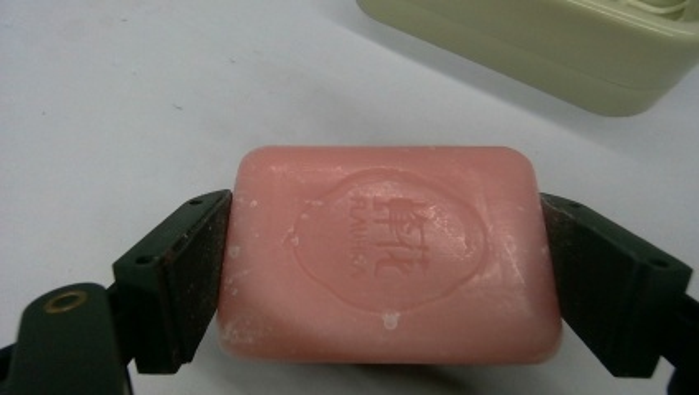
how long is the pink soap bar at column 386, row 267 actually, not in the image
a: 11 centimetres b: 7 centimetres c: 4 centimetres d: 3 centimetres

b

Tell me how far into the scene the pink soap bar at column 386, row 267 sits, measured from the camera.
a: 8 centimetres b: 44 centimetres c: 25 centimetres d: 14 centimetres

a

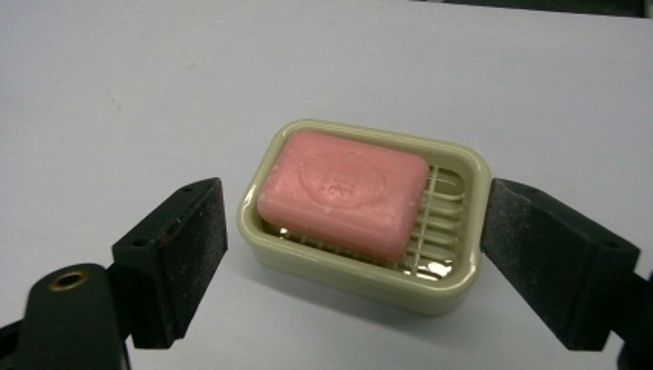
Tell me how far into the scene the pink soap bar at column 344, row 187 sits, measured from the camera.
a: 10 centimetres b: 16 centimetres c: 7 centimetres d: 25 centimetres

b

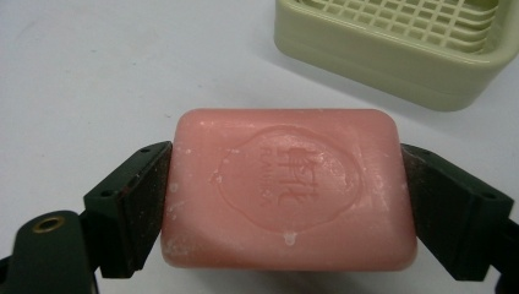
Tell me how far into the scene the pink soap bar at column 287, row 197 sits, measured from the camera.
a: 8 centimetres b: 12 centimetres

a

